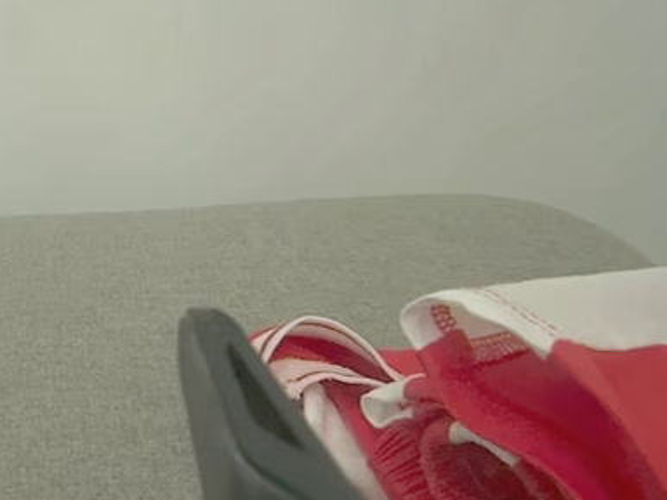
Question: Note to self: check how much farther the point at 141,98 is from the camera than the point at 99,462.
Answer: 32 cm.

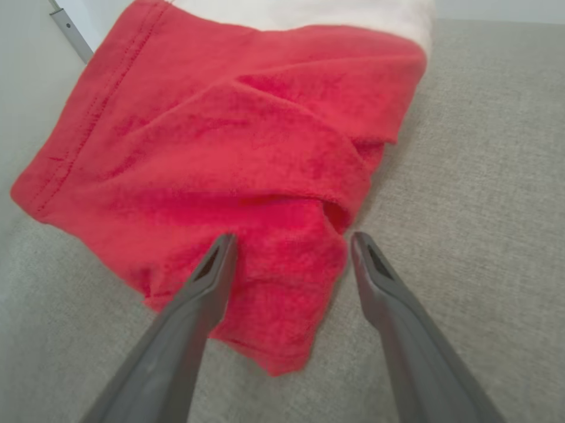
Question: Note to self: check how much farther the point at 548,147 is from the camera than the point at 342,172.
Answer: 2 cm.

